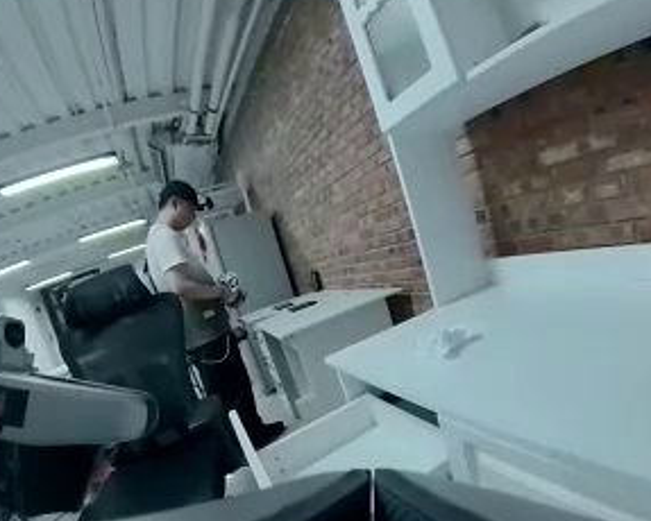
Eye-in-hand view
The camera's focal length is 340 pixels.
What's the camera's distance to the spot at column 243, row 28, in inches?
80.5 in.
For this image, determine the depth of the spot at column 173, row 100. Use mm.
3232 mm.
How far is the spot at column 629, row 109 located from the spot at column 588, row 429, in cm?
73.5 cm.
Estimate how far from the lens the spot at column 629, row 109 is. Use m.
0.568 m.
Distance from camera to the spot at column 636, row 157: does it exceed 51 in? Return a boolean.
False
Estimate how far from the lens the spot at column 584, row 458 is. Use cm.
22.7 cm.
